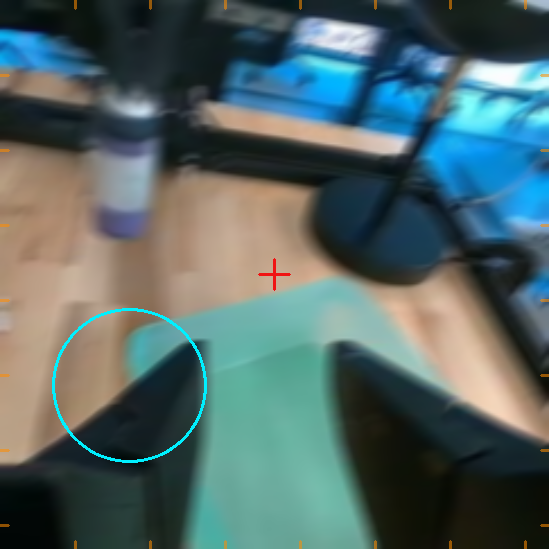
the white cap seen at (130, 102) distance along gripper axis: 13.8 centimeters.
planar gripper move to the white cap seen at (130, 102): Left by 5.3 centimeters; up by 5.1 centimeters.
